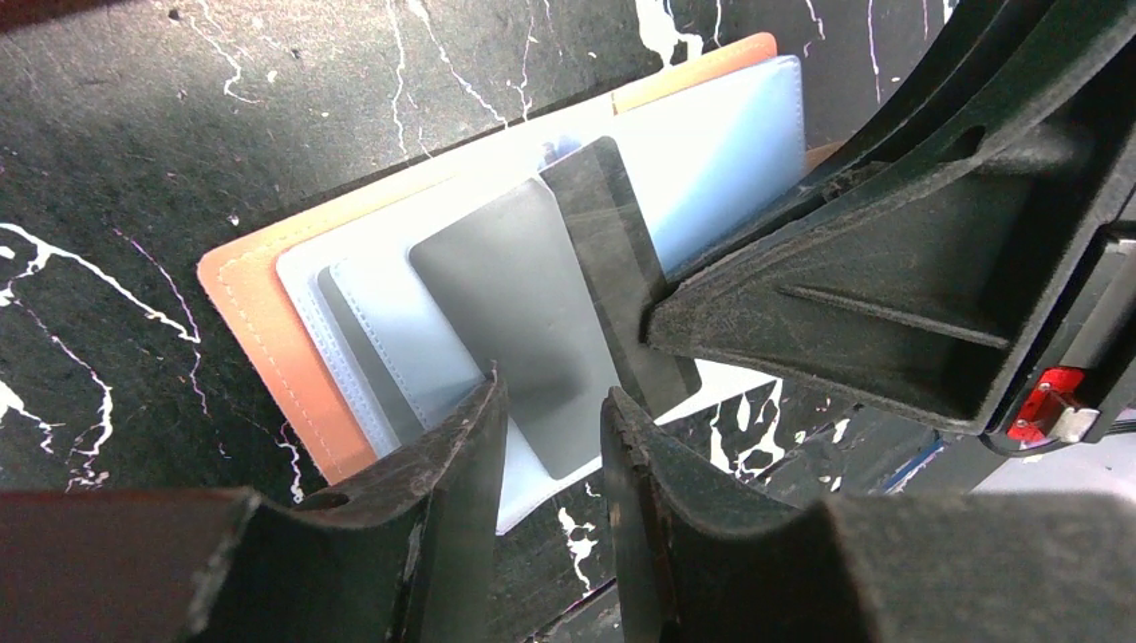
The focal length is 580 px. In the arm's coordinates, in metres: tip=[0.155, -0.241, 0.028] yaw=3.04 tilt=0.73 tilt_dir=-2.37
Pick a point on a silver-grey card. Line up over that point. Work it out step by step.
Silver-grey card: pixel (516, 308)
Going straight down, the gripper lands at: (538, 387)
Error right in the image ≈ -0.006 m
Error up in the image ≈ 0.023 m
Image right, in the arm's axes = (cos(yaw), sin(yaw)) = (cos(3.04), sin(3.04)) = (-0.995, 0.101)
Image up, in the arm's axes = (-sin(yaw), cos(yaw)) = (-0.101, -0.995)
Move = error right · image right + error up · image up = -0.006 · (-0.995, 0.101) + 0.023 · (-0.101, -0.995) = (0.004, -0.023) m
Target = tip + move = (0.155, -0.241) + (0.004, -0.023) = (0.159, -0.264) m
Length of the move = √(0.004² + (-0.023)²) = 0.023 m
Already lined up (within 0.02 m)? 0.023 ≥ 0.02, so no
